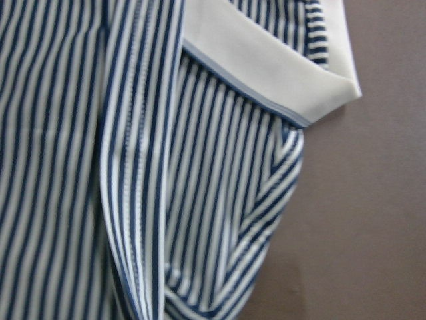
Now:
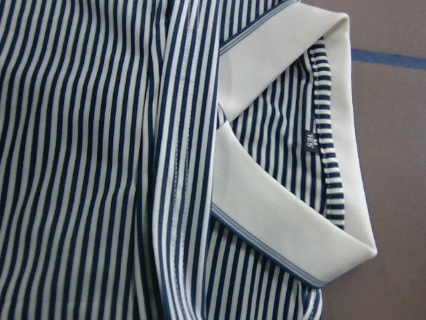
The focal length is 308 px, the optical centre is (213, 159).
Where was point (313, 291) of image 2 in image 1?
[294, 130]
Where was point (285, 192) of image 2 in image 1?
[265, 34]
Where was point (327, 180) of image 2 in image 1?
[309, 24]
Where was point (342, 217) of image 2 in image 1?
[325, 61]
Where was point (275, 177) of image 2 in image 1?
[256, 23]
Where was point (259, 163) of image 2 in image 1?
[240, 10]
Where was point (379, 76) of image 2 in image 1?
out of view
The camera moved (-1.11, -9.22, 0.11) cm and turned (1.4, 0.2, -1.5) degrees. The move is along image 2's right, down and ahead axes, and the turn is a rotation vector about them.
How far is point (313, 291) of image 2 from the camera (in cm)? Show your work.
Same point in image 1: (294, 130)
Lens distortion: small
With the camera's turn undone = (294, 130) rotated by (-1.4, -0.2, 1.5) degrees = (293, 140)
Parallax in y = 140 - 291 = -151 px
Pixels from centre = 140 - 159 = -19 px
Depth = (focal length · move down - pixels from centre · move ahead) / parallax = (308 · (-9.22) - (-19) · 0.11) / (-151) = (-2839.76 - (-2.09)) / (-151) = -2837.67 / (-151) = 18.8 cm
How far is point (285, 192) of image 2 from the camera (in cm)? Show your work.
Same point in image 1: (265, 34)
Lens distortion: small
With the camera's turn undone = (265, 34) rotated by (-1.4, -0.2, 1.5) degrees = (267, 44)
Parallax in y = 44 - 192 = -148 px
Pixels from centre = 44 - 159 = -115 px
Depth = (focal length · move down - pixels from centre · move ahead) / parallax = (308 · (-9.22) - (-115) · 0.11) / (-148) = (-2839.76 - (-12.65)) / (-148) = -2827.11 / (-148) = 19.1 cm
